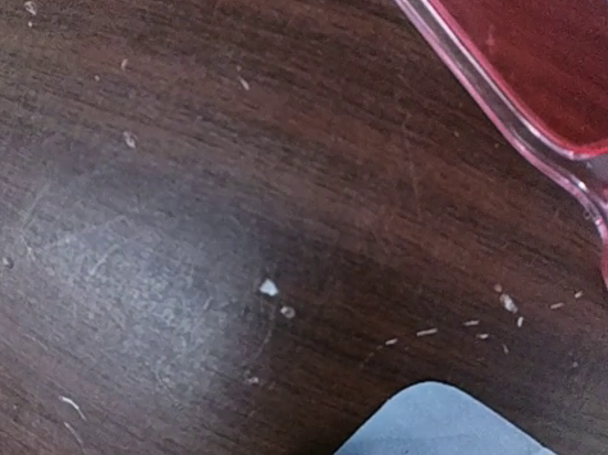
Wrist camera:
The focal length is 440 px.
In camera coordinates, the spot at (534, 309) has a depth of 8.1 centimetres.
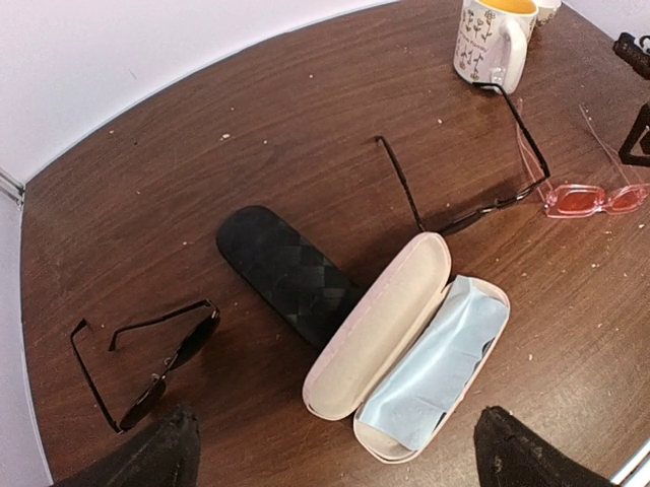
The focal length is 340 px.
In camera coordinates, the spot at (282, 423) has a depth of 25.5 centimetres.
